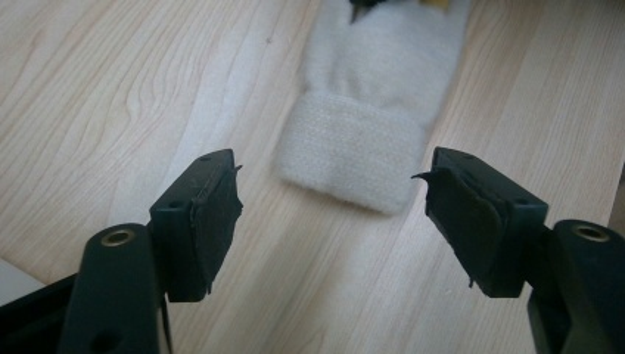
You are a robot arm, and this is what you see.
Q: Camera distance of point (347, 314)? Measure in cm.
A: 16.2 centimetres.
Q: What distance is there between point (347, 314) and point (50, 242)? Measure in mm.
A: Estimated: 154 millimetres.
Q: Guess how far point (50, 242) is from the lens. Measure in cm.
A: 15.9 centimetres.
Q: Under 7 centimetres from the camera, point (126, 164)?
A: nope
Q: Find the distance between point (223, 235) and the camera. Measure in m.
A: Estimated at 0.090 metres.
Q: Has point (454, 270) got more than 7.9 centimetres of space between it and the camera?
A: yep
